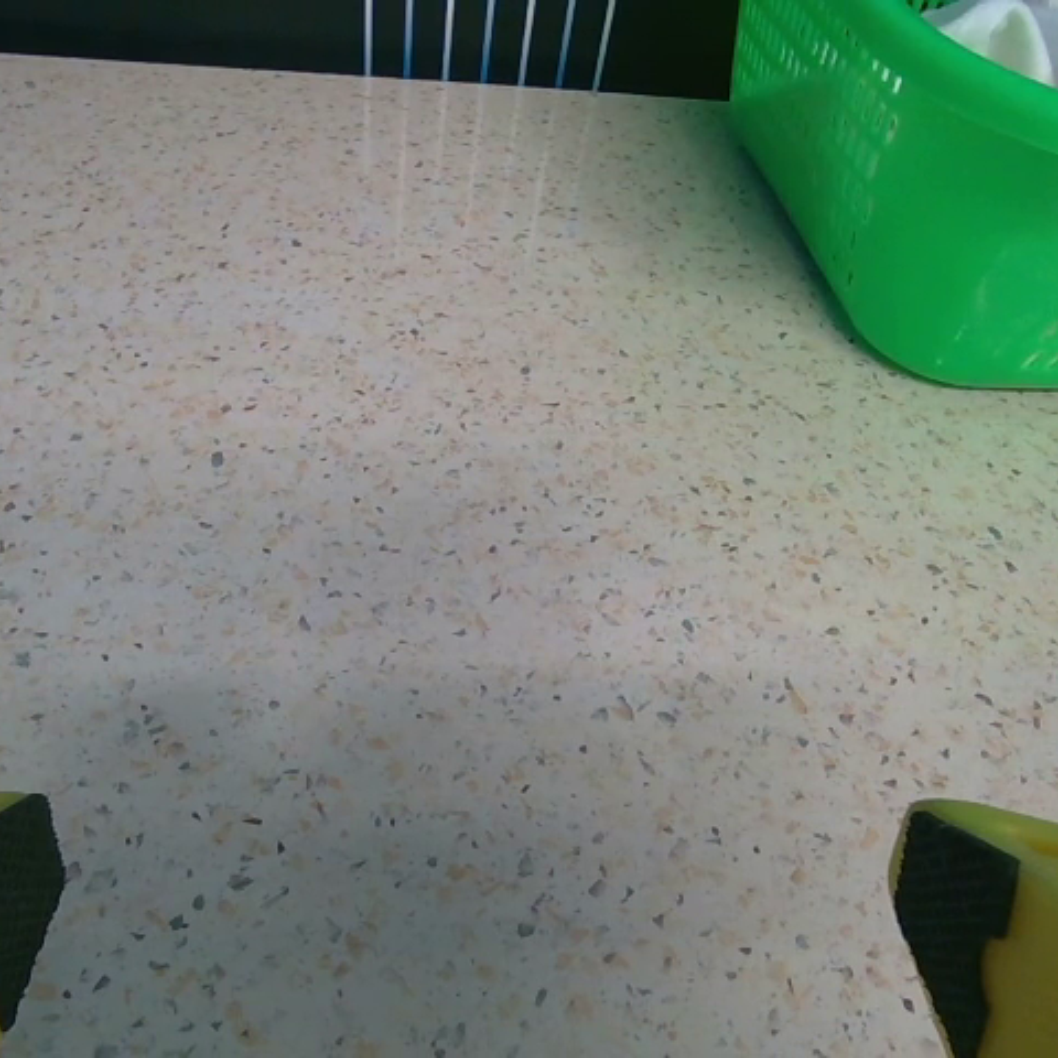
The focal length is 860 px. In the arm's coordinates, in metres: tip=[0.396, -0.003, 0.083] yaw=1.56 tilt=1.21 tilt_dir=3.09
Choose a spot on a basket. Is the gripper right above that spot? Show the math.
Basket: pixel (973, 203)
Spot straight below the gripper: (425, 1009)
Gap right in the picture ≈ 0.128 m
Gap up in the picture ≈ 0.172 m
Picture right, in the arm's axes = (cos(yaw), sin(yaw)) = (cos(1.56), sin(1.56)) = (0.011, 1.000)
Picture up, in the arm's axes = (-sin(yaw), cos(yaw)) = (-1.000, 0.011)
Move = gap right × picture right + gap up × picture up = 0.128 × (0.011, 1.000) + 0.172 × (-1.000, 0.011) = (-0.171, 0.130) m
New position = tip + move = (0.396, -0.003) + (-0.171, 0.130) = (0.225, 0.127) m
Length of the move = √((-0.171)² + 0.130²) = 0.215 m
Lined up (within 0.02 m)? 0.215 ≥ 0.02, so no
